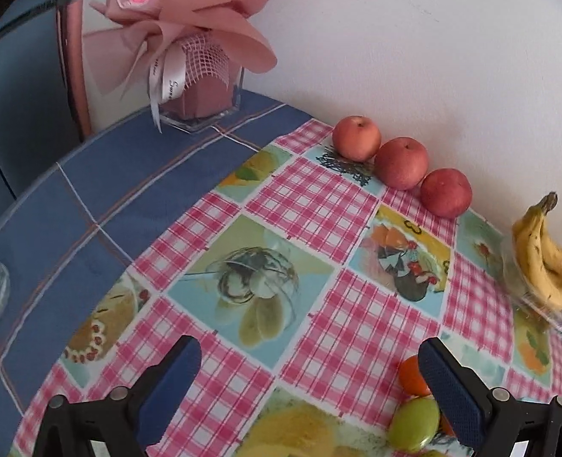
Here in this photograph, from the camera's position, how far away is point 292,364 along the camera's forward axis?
0.623ft

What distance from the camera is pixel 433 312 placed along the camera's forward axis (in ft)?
0.75

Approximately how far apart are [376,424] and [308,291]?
136mm

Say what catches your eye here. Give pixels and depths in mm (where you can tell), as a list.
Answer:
- checkered tablecloth (315, 203): 298 mm
- green fruit (413, 425): 135 mm
- bouquet (184, 33)

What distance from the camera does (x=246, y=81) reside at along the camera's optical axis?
483mm

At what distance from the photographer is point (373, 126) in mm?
343

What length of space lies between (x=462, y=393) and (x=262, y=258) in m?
0.21

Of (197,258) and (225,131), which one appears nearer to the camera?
(197,258)

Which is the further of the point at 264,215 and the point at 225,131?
the point at 225,131

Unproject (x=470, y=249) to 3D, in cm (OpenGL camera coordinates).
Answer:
(27.0, -2.3, -30.2)

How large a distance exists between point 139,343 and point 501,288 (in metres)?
0.44

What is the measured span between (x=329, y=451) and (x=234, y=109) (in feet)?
1.58

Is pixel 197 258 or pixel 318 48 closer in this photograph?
pixel 197 258

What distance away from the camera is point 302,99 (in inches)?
17.52

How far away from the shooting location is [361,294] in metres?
0.24

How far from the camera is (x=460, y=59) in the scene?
25.2 centimetres

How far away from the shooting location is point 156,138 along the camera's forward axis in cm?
35.8

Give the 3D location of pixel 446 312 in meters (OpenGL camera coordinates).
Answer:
(0.178, -0.087, -0.230)
